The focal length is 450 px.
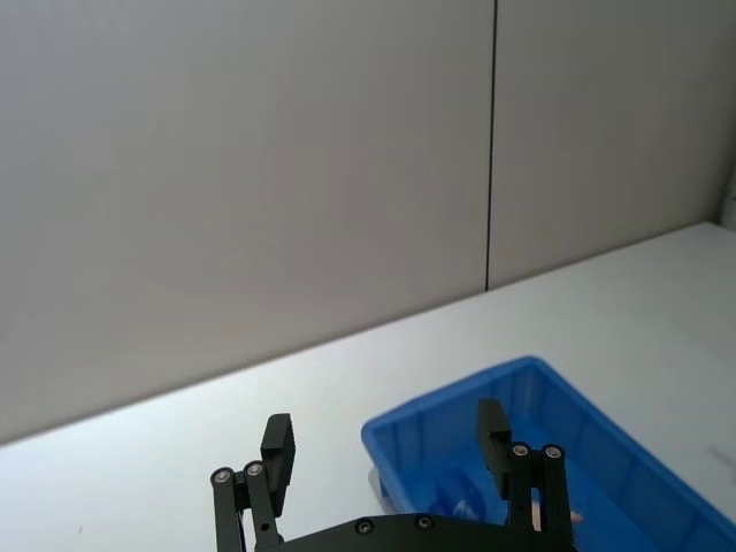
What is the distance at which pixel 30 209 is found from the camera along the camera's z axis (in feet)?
1.26

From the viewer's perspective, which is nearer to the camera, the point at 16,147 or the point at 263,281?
the point at 16,147

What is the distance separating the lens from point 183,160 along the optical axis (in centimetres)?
41.5

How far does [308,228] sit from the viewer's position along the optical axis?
1.613ft

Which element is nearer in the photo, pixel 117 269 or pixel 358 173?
pixel 117 269

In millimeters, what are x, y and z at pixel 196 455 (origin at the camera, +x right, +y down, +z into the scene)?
(-162, 174, 420)

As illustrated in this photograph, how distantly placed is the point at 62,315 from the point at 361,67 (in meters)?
0.37

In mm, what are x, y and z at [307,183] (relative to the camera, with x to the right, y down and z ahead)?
(-64, -89, 470)

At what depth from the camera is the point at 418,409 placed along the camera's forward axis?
0.36 metres

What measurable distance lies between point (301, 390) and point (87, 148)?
30.4 cm

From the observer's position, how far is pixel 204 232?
45.0 cm

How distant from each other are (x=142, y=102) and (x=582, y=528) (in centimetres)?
49.1

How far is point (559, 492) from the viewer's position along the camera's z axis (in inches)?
5.68

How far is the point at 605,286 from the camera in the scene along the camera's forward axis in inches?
23.99

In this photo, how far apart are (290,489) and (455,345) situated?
243 mm

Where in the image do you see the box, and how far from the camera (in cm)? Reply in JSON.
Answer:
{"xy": [552, 420], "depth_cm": 39.3}

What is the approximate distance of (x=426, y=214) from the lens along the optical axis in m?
0.54

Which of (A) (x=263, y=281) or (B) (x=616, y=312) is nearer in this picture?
(A) (x=263, y=281)
